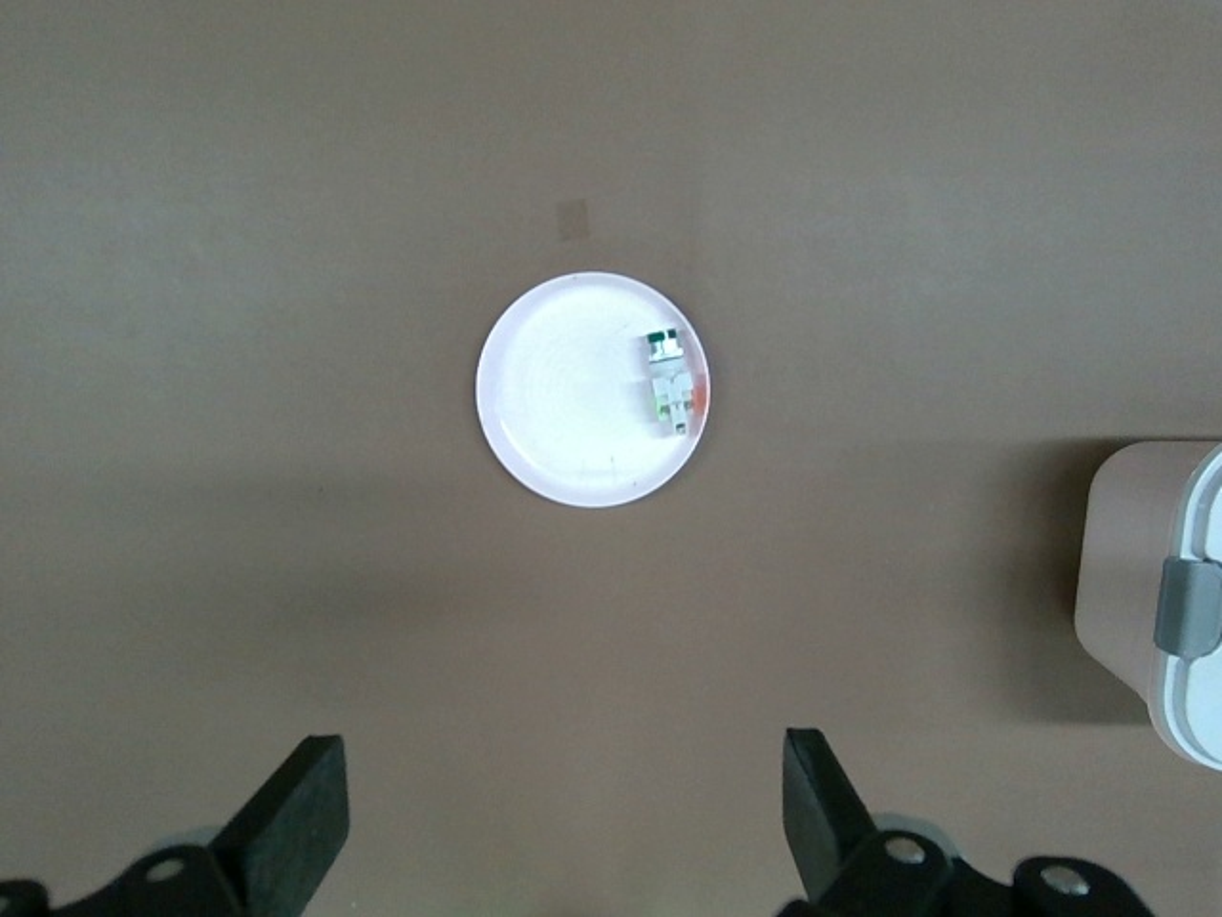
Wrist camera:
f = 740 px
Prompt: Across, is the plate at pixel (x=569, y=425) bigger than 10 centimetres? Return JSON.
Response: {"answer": true}

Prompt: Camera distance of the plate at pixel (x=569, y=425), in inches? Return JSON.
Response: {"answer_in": 23.7}

